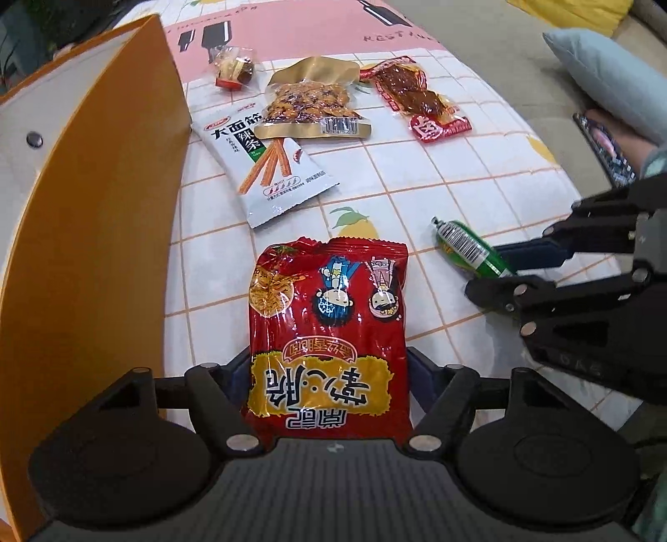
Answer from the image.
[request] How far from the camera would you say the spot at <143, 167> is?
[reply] around 142 millimetres
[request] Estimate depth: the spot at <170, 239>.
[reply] around 183 millimetres
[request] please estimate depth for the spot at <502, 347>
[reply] around 165 millimetres
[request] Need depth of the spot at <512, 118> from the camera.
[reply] around 255 millimetres
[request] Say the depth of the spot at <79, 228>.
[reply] around 88 millimetres
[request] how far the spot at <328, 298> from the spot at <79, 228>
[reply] around 110 millimetres
